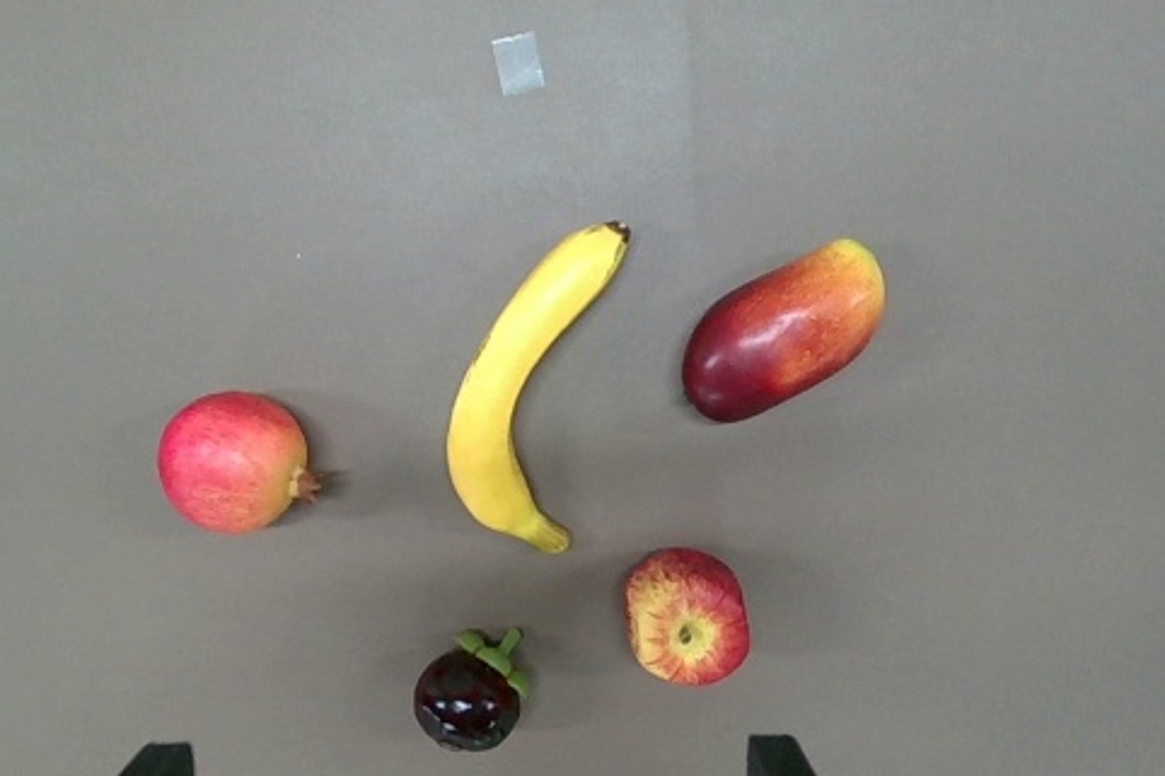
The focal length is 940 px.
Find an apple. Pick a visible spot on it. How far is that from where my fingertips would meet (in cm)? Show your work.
Where the fingertips would meet: pixel (478, 761), depth ≈ 16.4 cm
Apple: pixel (687, 620), depth ≈ 49.8 cm
Forward = object depth − fingertip depth = 49.8 − 16.4 = 33.4 cm
Right of the fingertips ≈ 9.0 cm
Down from the fingertips ≈ 5.1 cm
Distance = √(forward² + right² + down²) = √(33.4² + 9.0² + 5.1²) = 35.0 cm
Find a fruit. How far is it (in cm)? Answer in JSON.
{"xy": [467, 702], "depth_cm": 52.3}
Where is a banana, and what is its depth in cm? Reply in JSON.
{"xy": [489, 402], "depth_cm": 50.6}
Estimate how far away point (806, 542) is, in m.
0.55
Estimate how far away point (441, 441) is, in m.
0.55
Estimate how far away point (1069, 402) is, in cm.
53.2
